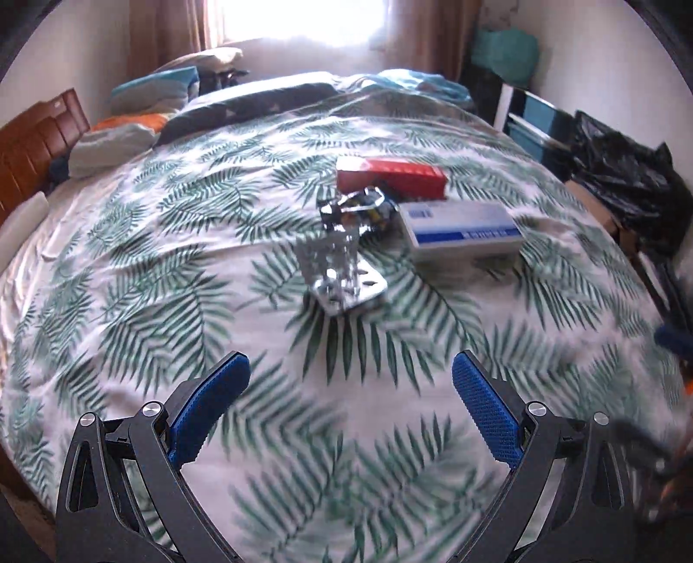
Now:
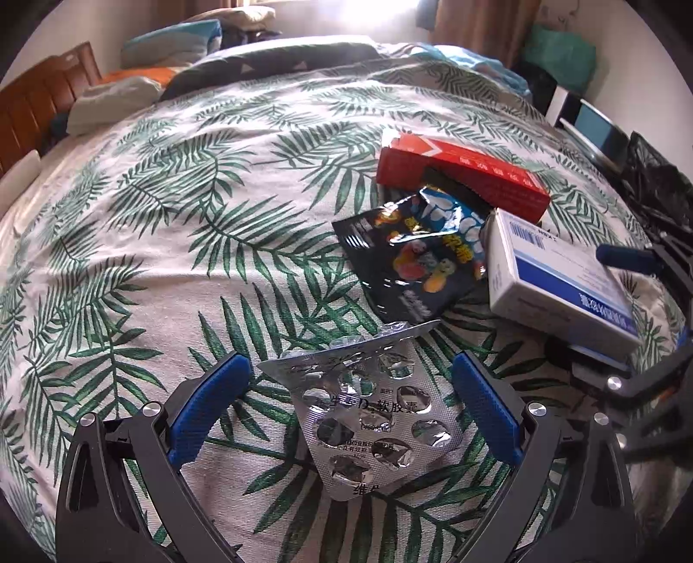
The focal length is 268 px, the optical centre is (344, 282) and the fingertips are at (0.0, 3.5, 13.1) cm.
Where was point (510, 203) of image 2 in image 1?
[419, 188]
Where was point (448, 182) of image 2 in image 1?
[380, 184]
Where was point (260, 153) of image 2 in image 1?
[265, 182]
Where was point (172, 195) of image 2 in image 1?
[212, 210]
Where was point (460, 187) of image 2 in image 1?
[387, 186]
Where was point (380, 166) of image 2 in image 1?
[337, 181]
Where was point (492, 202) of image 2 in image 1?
[406, 192]
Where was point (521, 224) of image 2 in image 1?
[416, 208]
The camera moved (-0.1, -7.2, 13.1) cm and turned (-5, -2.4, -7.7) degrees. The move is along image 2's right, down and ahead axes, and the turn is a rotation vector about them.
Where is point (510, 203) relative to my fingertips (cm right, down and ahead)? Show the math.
In image 1: (419, 188)
Lens distortion: too large to triangulate
Depth by eye ≈ 16.8 cm
Right of the camera ≈ 12.6 cm
Down from the camera ≈ -6.0 cm
Offset = (right, down, depth) − fingertips = (12.6, -6.0, 16.8) − (0.0, 3.5, 13.1) = (12.6, -9.5, 3.7) cm
Would closing now pinch that exact spot? no
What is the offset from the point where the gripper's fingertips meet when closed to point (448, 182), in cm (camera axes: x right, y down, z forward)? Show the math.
In image 1: (380, 184)
Lens distortion: too large to triangulate
Depth by eye ≈ 15.5 cm
Right of the camera ≈ 6.7 cm
Down from the camera ≈ -6.5 cm
Offset = (right, down, depth) − fingertips = (6.7, -6.5, 15.5) − (0.0, 3.5, 13.1) = (6.7, -10.0, 2.4) cm
Would closing now pinch that exact spot? no
